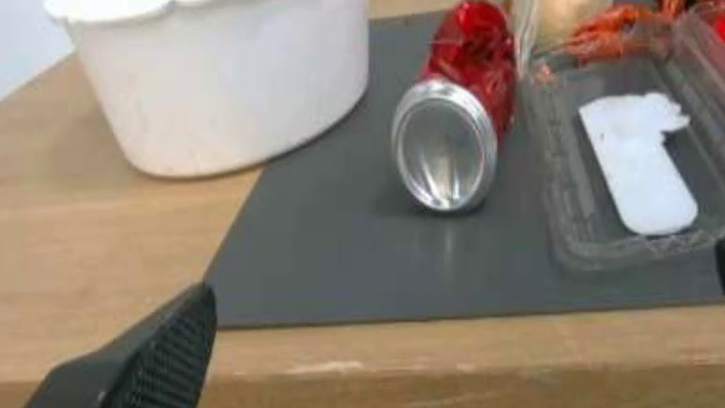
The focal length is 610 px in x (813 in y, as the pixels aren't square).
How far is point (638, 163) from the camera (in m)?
0.33
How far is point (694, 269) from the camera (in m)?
0.26
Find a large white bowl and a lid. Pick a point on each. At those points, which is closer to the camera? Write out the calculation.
Large white bowl: pixel (219, 40), depth ≈ 36.0 cm
Lid: pixel (442, 131), depth ≈ 30.8 cm
Compare the depths: 30.8 < 36.0
Closer: lid
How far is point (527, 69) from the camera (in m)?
0.43
